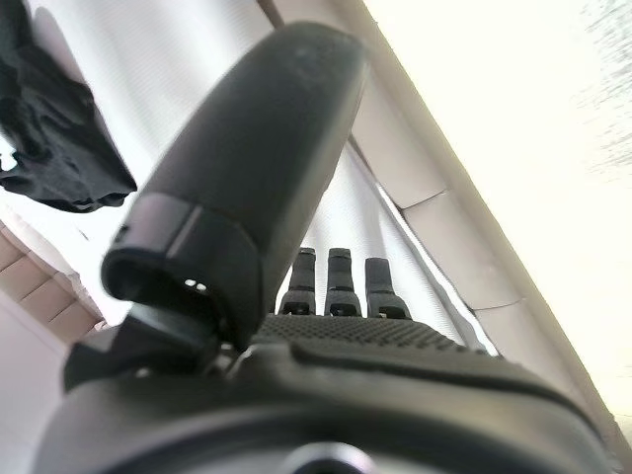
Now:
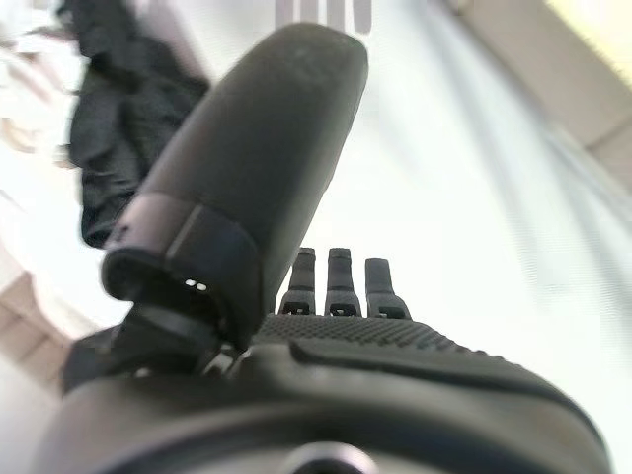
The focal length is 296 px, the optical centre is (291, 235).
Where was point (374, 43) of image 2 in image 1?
hidden
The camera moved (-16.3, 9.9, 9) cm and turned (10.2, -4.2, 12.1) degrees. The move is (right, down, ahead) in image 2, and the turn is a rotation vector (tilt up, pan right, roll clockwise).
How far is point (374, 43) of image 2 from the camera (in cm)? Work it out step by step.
Same point in image 1: hidden, so can't triangulate
Estimated depth ≈ 32.5 cm
